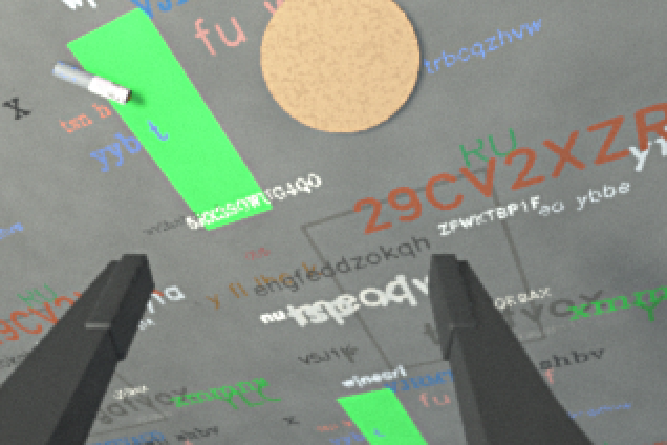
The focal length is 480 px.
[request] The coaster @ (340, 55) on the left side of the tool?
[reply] No.
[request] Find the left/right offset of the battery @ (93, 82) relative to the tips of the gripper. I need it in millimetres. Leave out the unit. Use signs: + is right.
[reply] -136
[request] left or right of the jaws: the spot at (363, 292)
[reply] right
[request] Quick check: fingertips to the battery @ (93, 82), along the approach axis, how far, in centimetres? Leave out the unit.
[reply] 19.2
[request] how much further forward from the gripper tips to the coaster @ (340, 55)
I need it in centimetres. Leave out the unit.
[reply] 18.9
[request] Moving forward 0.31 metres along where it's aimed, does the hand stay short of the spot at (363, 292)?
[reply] No.
